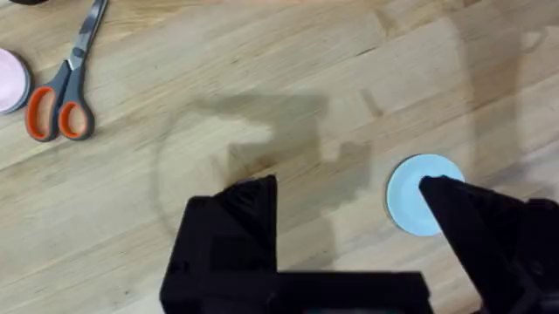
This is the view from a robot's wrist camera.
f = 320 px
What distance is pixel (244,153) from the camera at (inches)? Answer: 16.8 inches
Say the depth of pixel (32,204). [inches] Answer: 16.2 inches
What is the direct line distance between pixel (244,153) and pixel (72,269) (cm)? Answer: 27.4 centimeters
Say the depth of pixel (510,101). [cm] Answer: 44.9 centimeters
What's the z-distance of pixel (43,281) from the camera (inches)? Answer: 16.4 inches
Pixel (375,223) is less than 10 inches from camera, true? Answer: nope
